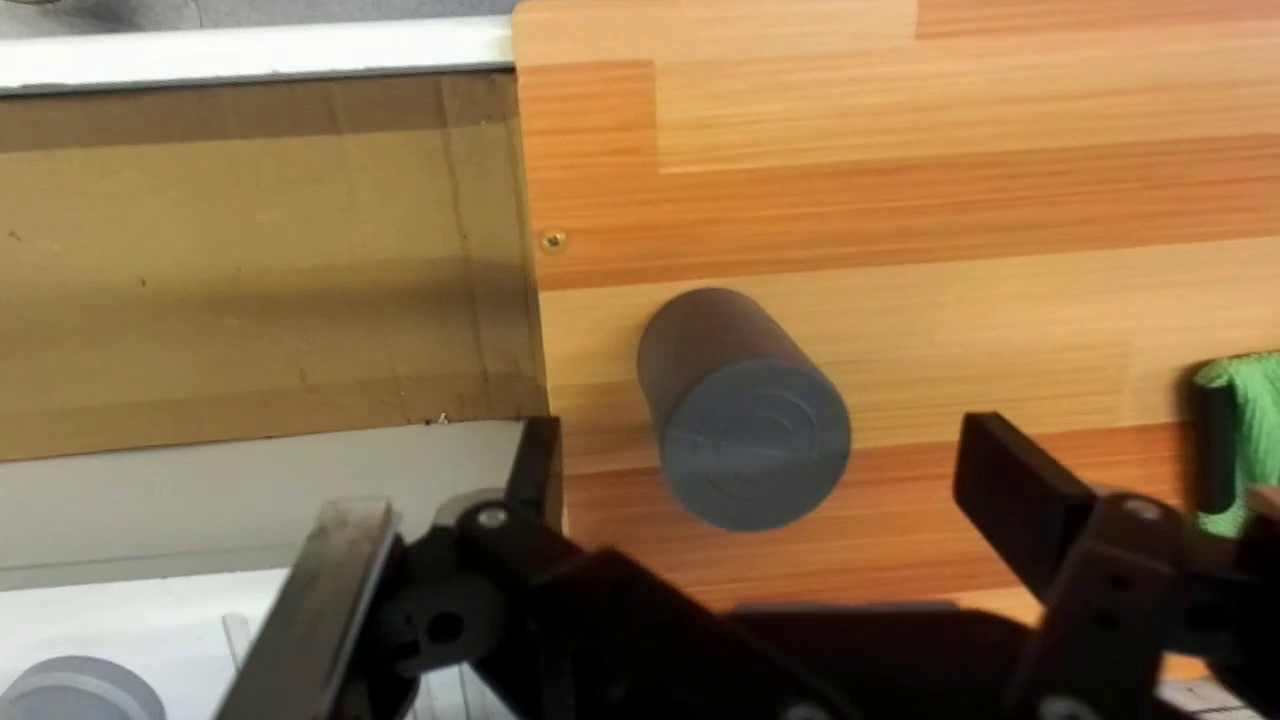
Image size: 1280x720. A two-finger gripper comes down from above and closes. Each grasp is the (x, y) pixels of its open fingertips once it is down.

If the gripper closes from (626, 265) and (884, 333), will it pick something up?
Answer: No

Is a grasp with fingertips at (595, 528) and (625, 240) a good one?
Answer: No

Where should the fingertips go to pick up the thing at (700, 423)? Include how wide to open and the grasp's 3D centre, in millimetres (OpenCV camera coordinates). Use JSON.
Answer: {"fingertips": [[617, 450], [850, 342]], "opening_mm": 64, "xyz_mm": [23, 9, 184]}

